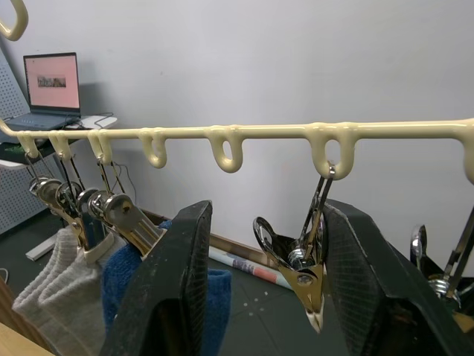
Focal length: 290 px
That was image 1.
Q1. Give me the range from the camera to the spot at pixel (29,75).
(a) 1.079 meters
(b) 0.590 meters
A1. a

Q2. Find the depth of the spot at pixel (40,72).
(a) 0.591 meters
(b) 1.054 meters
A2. b

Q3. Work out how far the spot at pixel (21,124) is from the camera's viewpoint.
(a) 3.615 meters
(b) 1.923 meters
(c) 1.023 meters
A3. c

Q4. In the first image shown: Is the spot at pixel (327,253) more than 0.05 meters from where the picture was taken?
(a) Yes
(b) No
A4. a

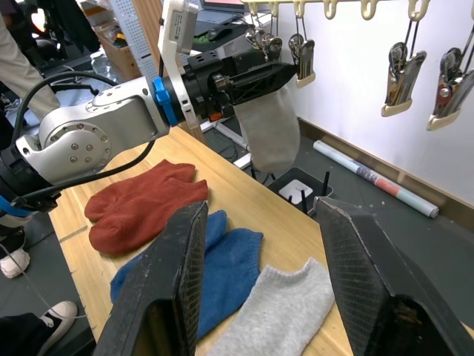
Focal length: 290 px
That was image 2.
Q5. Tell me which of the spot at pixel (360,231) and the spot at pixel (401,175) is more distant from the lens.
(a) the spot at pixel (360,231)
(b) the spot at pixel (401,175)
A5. b

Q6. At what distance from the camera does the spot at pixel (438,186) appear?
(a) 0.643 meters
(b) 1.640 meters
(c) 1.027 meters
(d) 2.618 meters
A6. c

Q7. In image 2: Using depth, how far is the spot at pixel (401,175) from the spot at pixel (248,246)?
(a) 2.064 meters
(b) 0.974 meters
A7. b

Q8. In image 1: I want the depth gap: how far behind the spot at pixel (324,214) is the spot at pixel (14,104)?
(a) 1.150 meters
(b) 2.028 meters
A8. a

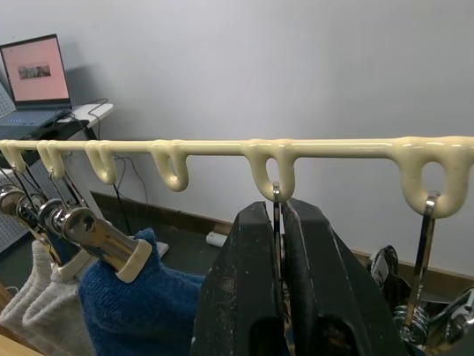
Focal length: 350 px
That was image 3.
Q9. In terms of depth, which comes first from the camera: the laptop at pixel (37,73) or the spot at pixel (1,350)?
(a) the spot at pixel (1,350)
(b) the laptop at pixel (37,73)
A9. a

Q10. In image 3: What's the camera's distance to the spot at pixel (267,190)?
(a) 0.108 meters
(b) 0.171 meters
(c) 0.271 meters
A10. a

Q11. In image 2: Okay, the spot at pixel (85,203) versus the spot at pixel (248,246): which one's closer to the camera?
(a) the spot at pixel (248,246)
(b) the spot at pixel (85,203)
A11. a

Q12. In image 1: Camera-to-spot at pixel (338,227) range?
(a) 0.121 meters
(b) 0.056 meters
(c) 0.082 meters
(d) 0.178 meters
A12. c

